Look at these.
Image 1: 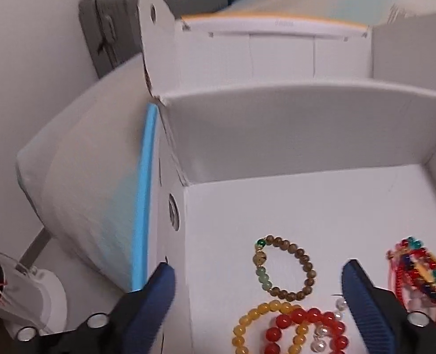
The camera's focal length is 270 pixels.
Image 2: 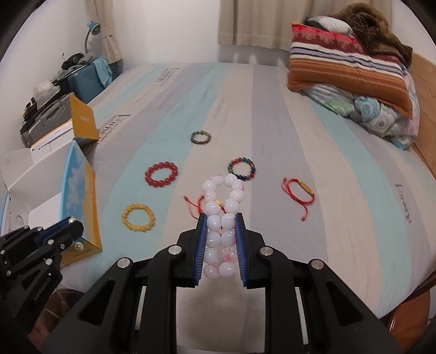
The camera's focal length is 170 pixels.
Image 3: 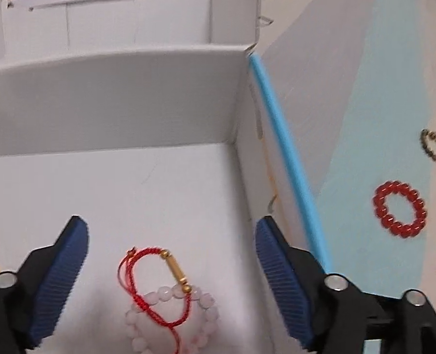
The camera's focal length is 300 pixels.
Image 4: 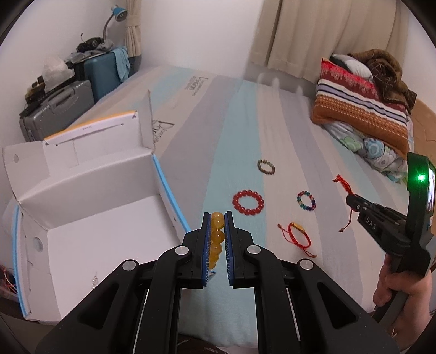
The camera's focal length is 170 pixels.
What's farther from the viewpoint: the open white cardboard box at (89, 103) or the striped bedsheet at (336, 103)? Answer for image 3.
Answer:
The striped bedsheet is further.
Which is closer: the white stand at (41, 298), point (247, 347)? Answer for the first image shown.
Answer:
Point (247, 347), by the look of it.
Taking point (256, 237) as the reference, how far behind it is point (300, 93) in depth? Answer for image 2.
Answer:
63.4 cm farther.
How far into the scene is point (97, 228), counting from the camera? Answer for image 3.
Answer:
I'd say 25.5 cm.
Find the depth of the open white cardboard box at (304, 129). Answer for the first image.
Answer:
Depth: 25.2 cm.
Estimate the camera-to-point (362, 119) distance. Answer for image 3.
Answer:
It's roughly 37.5 cm from the lens.
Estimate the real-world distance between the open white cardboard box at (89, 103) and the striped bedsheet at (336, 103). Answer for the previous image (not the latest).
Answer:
Straight line: 32.0 cm.
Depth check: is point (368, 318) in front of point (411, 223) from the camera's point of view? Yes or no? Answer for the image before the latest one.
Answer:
Yes
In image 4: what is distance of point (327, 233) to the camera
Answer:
I'd say 36.1 cm.
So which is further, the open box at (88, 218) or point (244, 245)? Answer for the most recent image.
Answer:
The open box at (88, 218), by depth.
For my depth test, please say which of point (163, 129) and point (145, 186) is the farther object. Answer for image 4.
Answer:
Point (163, 129), by depth.
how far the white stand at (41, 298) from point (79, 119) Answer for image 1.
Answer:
About 67.5 cm apart.
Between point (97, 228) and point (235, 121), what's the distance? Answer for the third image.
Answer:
16.8 cm or so.
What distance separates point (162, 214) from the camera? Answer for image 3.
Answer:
27.1 cm from the camera.
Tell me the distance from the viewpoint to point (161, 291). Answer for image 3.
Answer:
23.2 cm from the camera.
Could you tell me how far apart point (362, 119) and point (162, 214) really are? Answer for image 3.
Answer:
Straight line: 29.4 cm.
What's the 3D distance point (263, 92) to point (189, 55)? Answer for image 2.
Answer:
Somewhere around 71.2 cm.
